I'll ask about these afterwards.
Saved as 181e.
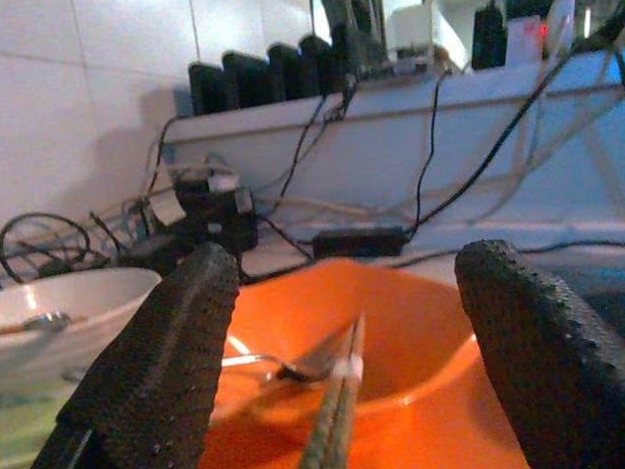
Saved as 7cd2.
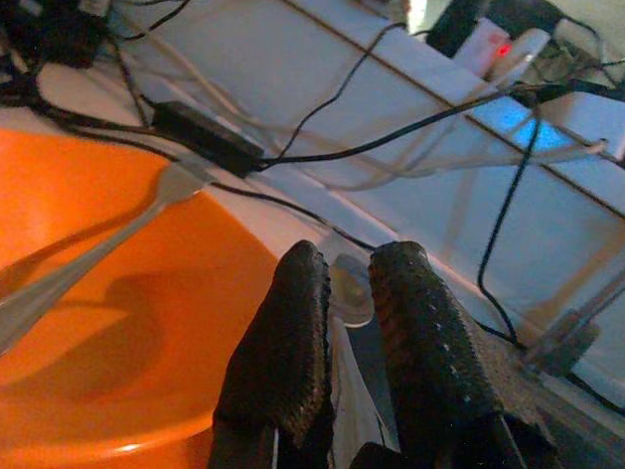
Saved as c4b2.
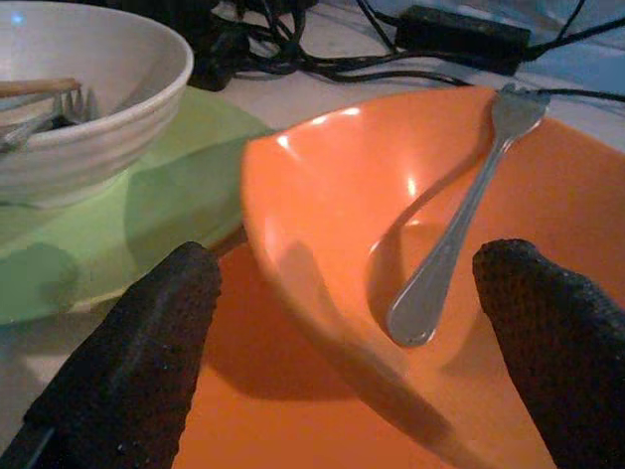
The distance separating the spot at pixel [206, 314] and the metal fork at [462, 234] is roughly 13.0 cm.
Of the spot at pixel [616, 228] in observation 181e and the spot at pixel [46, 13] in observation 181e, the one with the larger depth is the spot at pixel [46, 13] in observation 181e.
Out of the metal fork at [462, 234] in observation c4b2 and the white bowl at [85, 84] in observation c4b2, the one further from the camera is the white bowl.
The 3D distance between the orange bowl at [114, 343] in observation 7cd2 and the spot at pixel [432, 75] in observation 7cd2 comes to 38.6 cm.
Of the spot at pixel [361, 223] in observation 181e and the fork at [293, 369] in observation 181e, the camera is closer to the fork at [293, 369] in observation 181e.
